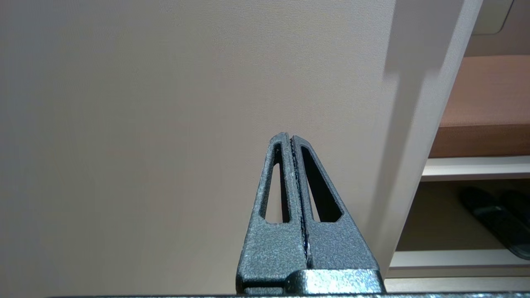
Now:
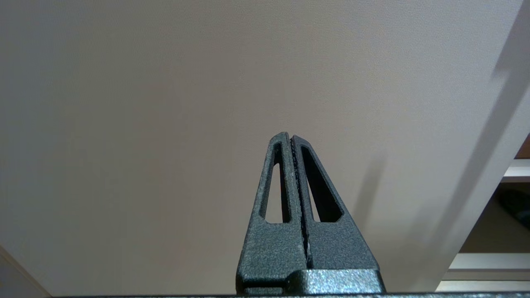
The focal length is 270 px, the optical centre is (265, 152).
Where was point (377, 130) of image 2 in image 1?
[283, 134]
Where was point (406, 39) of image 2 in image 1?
[292, 44]
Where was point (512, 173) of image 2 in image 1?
[448, 171]
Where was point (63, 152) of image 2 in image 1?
out of view
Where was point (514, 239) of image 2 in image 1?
[470, 236]
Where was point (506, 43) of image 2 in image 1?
[390, 47]
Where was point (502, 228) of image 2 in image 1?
[459, 226]
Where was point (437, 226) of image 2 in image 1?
[366, 226]
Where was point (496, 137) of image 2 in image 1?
[403, 137]
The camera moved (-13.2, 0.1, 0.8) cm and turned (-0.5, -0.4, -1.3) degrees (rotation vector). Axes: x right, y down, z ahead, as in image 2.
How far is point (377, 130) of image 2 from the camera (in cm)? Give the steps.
Same point in image 1: (283, 134)
Lens distortion: small
With the camera's turn undone = (283, 134) rotated by (0.5, 0.4, 1.3) degrees = (285, 132)
Parallax in x = 285 - 377 = -92 px
Pixels from centre = 285 - 265 = 20 px
Depth = (focal length * move right - pixels from centre * move ahead) / parallax = (270 * (-13.2) - 20 * 0.8) / (-92) = (-3564 - 16) / (-92) = -3580 / (-92) = 38.9 cm
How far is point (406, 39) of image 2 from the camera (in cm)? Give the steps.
Same point in image 1: (292, 44)
Lens distortion: small
With the camera's turn undone = (292, 44) rotated by (0.5, 0.4, 1.3) degrees = (296, 42)
Parallax in x = 296 - 406 = -110 px
Pixels from centre = 296 - 265 = 31 px
Depth = (focal length * move right - pixels from centre * move ahead) / parallax = (270 * (-13.2) - 31 * 0.8) / (-110) = (-3564 - 24.8) / (-110) = -3588.8 / (-110) = 32.6 cm
